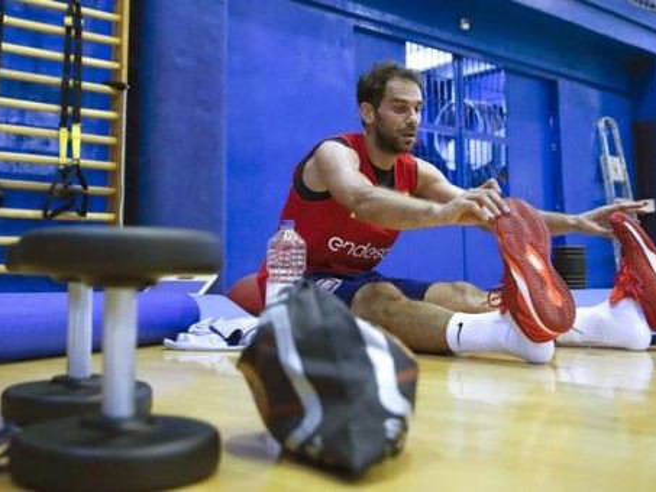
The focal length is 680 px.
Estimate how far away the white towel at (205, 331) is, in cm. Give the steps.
Edge pixels: (165, 339), (254, 333)
Physical span across the line of sight ~ 28.4 cm
Span in the image = sqrt((254 - 165)**2 + (339 - 333)**2) = 89 px
Depth = focal length * physical span / span in the image = 680 * 28.4 / 89 = 217.0 cm
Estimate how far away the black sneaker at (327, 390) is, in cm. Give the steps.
Edge pixels: (254, 333), (405, 440)
Physical span across the line of sight ~ 20.6 cm
Span in the image = sqrt((405 - 254)**2 + (440 - 333)**2) = 185 px
Depth = focal length * physical span / span in the image = 680 * 20.6 / 185 = 75.7 cm
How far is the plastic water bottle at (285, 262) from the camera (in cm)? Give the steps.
Edge pixels: (290, 220), (267, 305)
Physical span across the line of sight ~ 31.4 cm
Span in the image = sqrt((290 - 267)**2 + (305 - 220)**2) = 88 px
Depth = focal length * physical span / span in the image = 680 * 31.4 / 88 = 242.6 cm
